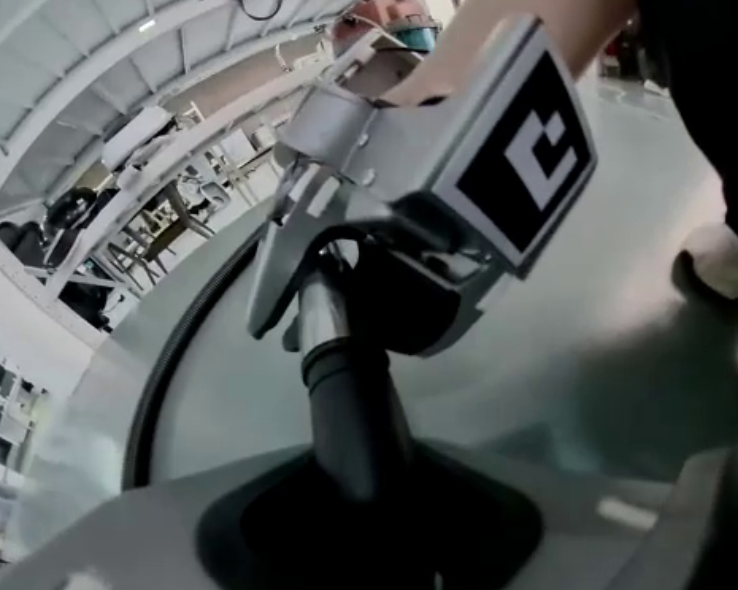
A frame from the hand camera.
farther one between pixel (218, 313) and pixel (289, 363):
pixel (218, 313)
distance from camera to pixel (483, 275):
4.2 inches
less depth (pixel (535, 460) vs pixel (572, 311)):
pixel (535, 460)
